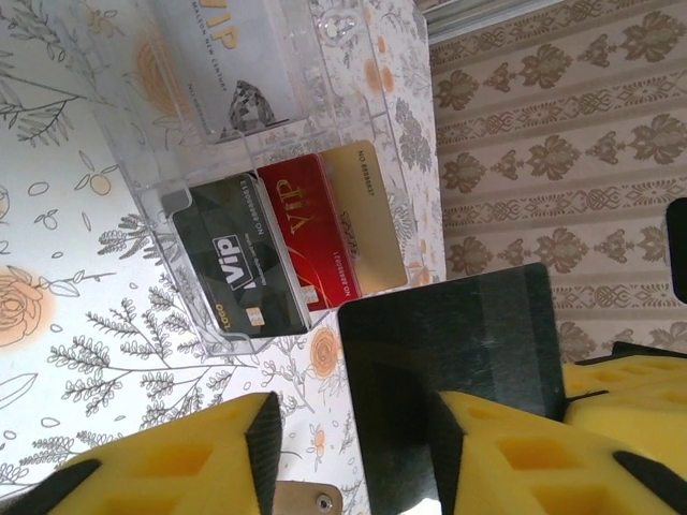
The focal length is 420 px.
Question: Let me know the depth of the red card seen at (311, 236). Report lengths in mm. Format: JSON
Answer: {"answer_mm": 223}

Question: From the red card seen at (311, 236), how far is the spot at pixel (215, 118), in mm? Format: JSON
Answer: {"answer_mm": 76}

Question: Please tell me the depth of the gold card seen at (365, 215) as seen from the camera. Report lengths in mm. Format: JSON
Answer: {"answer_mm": 230}

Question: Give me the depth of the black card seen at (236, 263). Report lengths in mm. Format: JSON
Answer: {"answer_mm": 217}

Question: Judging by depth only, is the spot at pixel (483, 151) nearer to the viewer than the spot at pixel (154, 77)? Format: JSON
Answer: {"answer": false}

